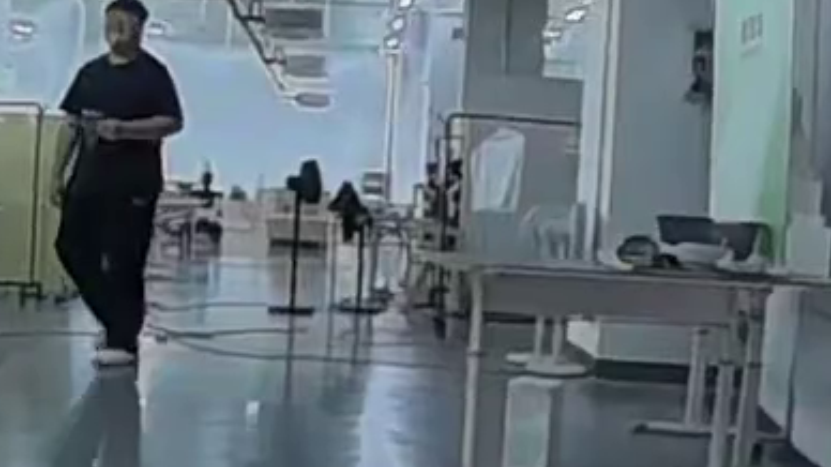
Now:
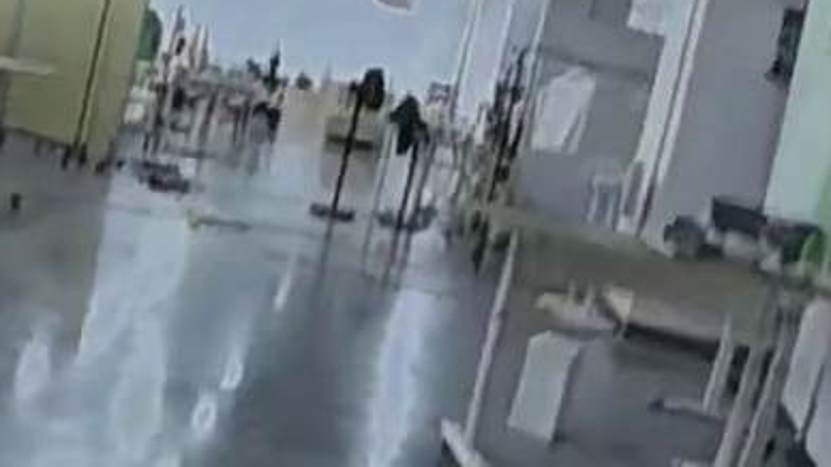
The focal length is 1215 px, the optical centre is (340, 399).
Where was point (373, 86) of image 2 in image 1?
[309, 180]
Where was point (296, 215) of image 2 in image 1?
[255, 318]
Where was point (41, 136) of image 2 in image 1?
out of view
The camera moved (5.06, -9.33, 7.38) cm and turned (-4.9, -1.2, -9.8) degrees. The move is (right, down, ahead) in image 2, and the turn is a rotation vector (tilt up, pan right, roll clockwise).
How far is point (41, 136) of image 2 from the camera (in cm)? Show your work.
Same point in image 1: out of view, so can't triangulate
Estimated depth: about 674.2 cm
